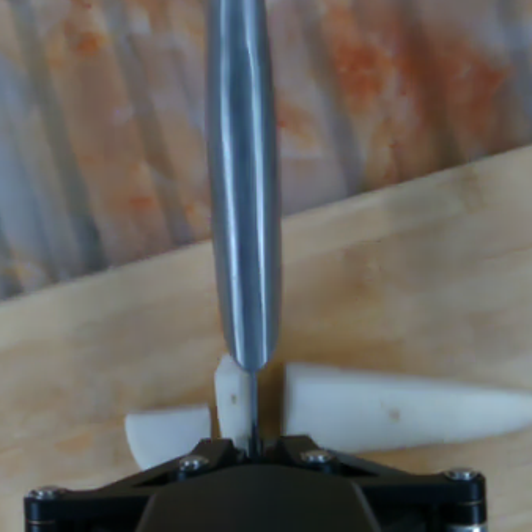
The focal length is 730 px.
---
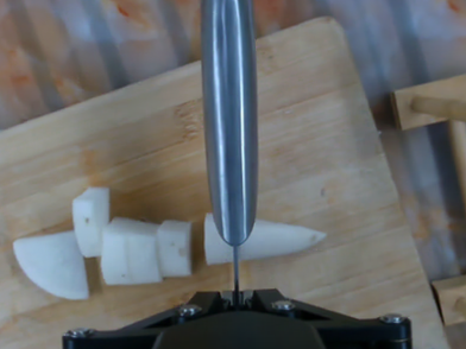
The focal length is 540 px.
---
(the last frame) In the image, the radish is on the left.
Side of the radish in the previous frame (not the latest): right.
